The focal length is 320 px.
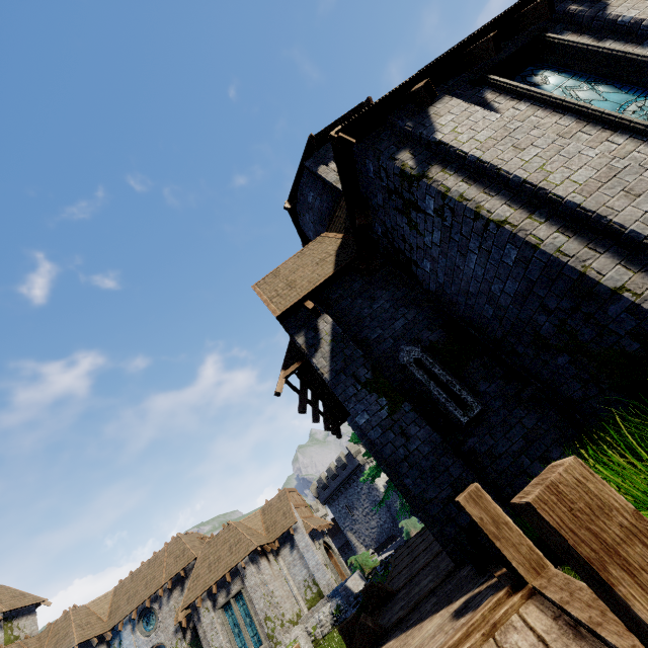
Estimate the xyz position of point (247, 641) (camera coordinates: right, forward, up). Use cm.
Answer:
(-520, 2205, -2160)

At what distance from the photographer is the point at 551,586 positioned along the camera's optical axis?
10.6ft

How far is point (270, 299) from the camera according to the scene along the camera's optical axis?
29.1 ft

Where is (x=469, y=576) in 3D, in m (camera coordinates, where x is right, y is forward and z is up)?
(2.33, 5.20, -4.06)

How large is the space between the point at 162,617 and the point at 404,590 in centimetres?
2960

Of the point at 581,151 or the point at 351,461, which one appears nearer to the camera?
the point at 581,151

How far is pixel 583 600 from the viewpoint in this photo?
105 inches

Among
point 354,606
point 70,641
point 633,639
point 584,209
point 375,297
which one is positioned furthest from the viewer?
point 70,641

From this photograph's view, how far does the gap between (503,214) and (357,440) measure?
58.6 feet

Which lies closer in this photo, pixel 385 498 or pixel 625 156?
pixel 625 156

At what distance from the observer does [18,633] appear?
89.1 ft

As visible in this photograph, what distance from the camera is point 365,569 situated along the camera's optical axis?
73.5ft

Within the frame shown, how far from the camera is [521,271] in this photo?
4.49 meters

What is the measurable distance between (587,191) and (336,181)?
8323mm

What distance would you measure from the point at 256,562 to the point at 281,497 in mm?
5977

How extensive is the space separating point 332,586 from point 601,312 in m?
29.1

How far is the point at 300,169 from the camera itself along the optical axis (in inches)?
479

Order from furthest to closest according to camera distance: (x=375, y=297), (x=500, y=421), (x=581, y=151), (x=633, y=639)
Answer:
1. (x=375, y=297)
2. (x=500, y=421)
3. (x=581, y=151)
4. (x=633, y=639)

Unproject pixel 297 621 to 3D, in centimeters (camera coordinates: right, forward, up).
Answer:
(-191, 2308, -2117)

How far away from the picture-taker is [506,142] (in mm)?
4660

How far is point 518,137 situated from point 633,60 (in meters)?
2.50

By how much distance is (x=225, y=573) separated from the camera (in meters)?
23.9

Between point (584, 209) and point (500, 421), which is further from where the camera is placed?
point (500, 421)
